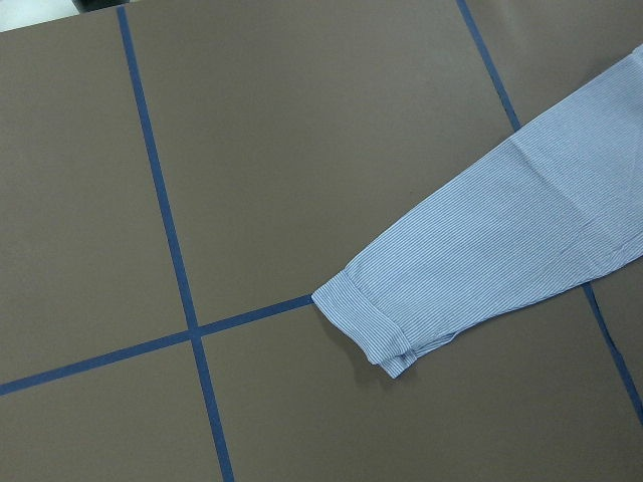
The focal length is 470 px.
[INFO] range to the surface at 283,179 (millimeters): 505
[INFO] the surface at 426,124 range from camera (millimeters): 528
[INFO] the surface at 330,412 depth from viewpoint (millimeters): 448
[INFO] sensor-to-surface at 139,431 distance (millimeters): 437
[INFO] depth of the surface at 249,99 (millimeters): 526
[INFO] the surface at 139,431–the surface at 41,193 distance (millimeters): 265
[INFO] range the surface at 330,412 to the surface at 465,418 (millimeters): 131
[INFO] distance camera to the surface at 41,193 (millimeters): 490
